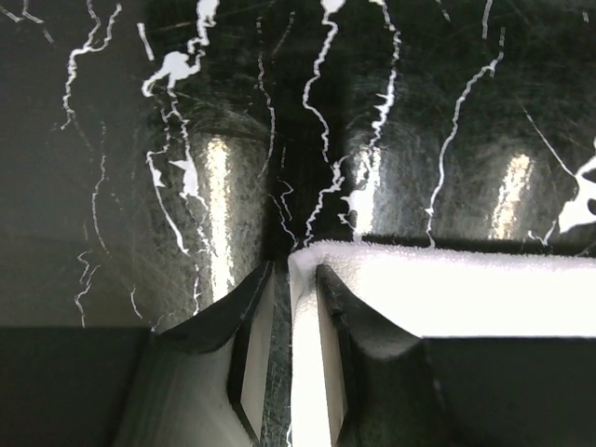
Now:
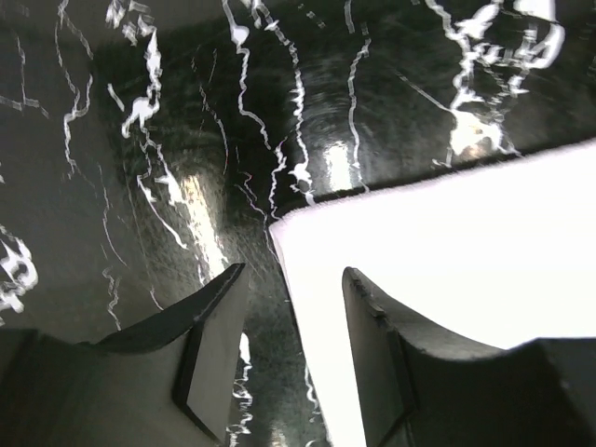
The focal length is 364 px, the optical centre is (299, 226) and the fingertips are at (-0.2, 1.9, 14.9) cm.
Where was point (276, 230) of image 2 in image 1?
[303, 261]
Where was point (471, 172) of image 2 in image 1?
[570, 261]
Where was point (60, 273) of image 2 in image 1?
[24, 239]
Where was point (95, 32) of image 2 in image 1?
out of view
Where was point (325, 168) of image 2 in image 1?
[387, 203]
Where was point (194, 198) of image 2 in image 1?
[212, 197]
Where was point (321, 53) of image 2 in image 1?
[433, 55]
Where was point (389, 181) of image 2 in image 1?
[463, 242]
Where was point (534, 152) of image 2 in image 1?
out of view
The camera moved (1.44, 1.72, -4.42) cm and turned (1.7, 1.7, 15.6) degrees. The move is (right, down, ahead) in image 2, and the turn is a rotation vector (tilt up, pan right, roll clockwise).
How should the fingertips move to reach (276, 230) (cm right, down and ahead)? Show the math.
Same point in image 1: (303, 261)
Lens distortion: small
Without the rotation = (303, 261) rotated by (-1.7, -1.7, -15.6) degrees = (303, 271)
Disparity in y = 271 - 230 = 41 px
Pixels from centre = 271 - 226 = 45 px
Depth = (focal length * move down - pixels from centre * move ahead) / disparity = (364 * 1.72 - 45 * (-4.42)) / 41 = (626.08 - (-198.9)) / 41 = 824.98 / 41 = 20.1 cm
Right of the camera = (x - centre x) * depth / focal length = (276 - 299) * 20.1 / 364 = -1.3 cm
Down from the camera = (y - centre y) * depth / focal length = (230 - 226) * 20.1 / 364 = 0.2 cm
From the fingertips = (right, down, depth) - fingertips = (-1.3, 0.2, 20.1) - (-0.2, 1.9, 14.9) = (-1.1, -1.7, 5.2) cm
Is that point where the fingertips would close? no
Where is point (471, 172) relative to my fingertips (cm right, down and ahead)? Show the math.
Same point in image 1: (570, 261)
Lens distortion: small
Without the rotation = (570, 261) rotated by (-1.7, -1.7, -15.6) degrees = (555, 200)
Disparity in x = 555 - 471 = 84 px
Pixels from centre = 555 - 299 = 256 px
Depth = (focal length * move right - pixels from centre * move ahead) / disparity = (364 * 1.44 - 256 * (-4.42)) / 84 = (524.16 - (-1131.52)) / 84 = 1655.68 / 84 = 19.7 cm
Right of the camera = (x - centre x) * depth / focal length = (471 - 299) * 19.7 / 364 = 9.3 cm
Down from the camera = (y - centre y) * depth / focal length = (172 - 226) * 19.7 / 364 = -2.9 cm
From the fingertips = (right, down, depth) - fingertips = (9.3, -2.9, 19.7) - (-0.2, 1.9, 14.9) = (9.5, -4.8, 4.8) cm
Is that point where the fingertips would close? no
